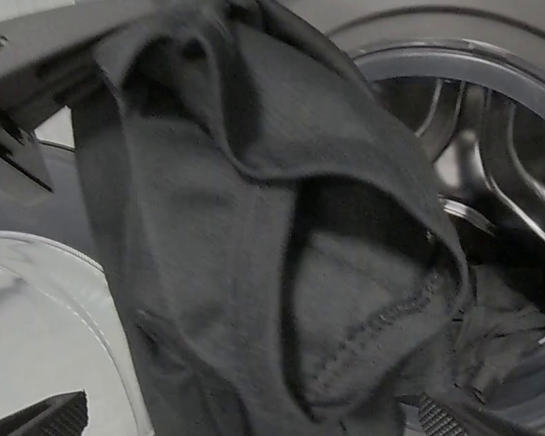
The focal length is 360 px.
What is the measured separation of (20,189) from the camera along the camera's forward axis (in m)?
0.129

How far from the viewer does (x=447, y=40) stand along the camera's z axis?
18.2cm

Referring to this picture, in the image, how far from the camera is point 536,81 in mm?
163

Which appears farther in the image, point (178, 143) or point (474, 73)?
point (474, 73)

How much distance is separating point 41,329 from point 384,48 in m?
0.339

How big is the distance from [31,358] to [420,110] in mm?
544

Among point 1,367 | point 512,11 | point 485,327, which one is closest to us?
point 512,11

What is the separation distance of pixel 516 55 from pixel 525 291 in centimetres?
29.3

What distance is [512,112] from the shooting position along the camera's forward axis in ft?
1.322

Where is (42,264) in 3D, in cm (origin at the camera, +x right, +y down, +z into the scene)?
(-19.6, 4.1, 26.6)

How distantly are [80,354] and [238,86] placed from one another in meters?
0.268

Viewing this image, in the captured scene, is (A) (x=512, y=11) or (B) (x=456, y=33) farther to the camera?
(B) (x=456, y=33)

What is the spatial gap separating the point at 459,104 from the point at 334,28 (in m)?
0.298

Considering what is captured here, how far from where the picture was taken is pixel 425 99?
458 millimetres

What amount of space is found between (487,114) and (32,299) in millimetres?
549

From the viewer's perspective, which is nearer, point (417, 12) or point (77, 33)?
point (77, 33)

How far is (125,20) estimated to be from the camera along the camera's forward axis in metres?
0.104

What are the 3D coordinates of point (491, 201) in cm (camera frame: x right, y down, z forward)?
(30.7, -2.3, 45.7)

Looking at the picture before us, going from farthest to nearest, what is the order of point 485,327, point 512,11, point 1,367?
1. point 485,327
2. point 1,367
3. point 512,11

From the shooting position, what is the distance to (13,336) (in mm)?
255

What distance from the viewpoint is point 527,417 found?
0.232 meters

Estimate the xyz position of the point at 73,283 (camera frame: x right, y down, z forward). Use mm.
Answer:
(-169, 57, 274)

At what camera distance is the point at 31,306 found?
0.256m
